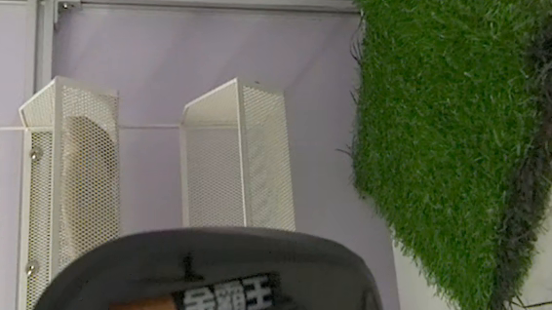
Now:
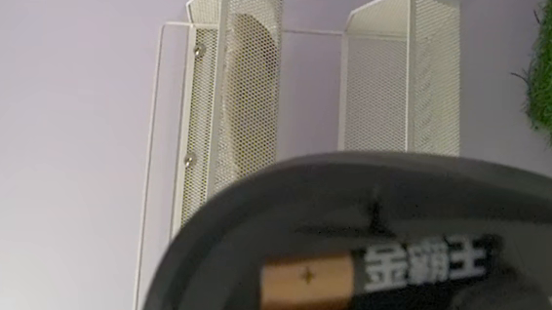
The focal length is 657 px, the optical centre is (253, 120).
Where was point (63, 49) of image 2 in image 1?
out of view
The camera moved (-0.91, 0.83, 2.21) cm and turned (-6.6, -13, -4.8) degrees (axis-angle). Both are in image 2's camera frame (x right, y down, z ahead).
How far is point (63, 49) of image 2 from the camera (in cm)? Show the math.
In image 1: out of view, so can't triangulate
Estimated depth ≈ 74.9 cm
